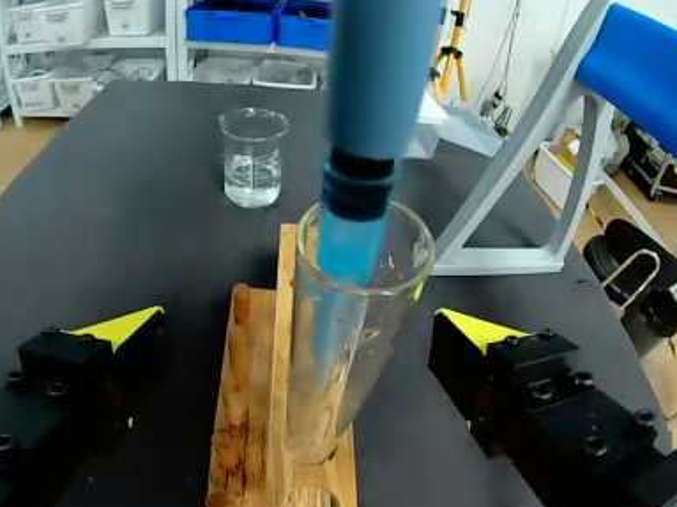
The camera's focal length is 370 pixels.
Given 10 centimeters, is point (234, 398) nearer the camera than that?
No.
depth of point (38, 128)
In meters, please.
1.615 meters.
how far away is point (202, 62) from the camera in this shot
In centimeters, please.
176.1 centimeters.
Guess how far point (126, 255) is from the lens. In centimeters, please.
29.3 centimeters.
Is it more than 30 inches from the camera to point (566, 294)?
No.
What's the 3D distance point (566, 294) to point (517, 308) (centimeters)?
7.5 centimeters.
